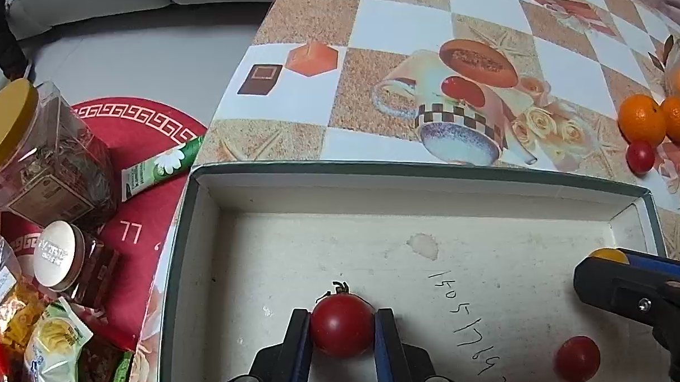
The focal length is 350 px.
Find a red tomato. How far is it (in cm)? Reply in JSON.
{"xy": [341, 326], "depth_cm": 10.8}
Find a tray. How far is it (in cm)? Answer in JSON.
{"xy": [450, 248], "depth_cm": 14.0}
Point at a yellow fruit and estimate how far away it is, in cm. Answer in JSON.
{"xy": [606, 253], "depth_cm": 11.3}
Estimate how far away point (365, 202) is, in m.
0.138
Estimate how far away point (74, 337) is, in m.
0.220
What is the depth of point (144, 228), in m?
0.348
